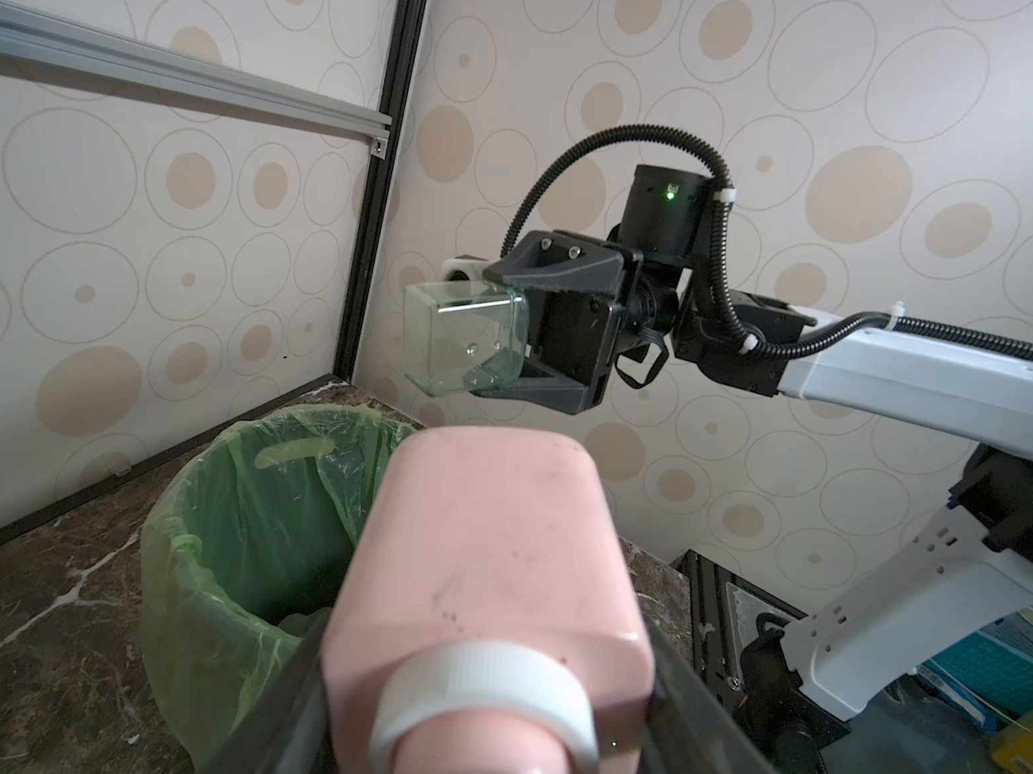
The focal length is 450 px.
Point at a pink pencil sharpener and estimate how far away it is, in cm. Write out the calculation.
Location: (485, 558)
Opposite edges: (335, 604), (638, 604)
Size in pixels = 638 - 335 = 303 px
Real size ≈ 5.0 cm
Distance from the camera = focal length · real size / size in pixels = 450 · 5.0 / 303 = 7.4 cm
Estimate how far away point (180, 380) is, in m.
0.605
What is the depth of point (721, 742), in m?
0.061
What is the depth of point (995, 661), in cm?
62.1
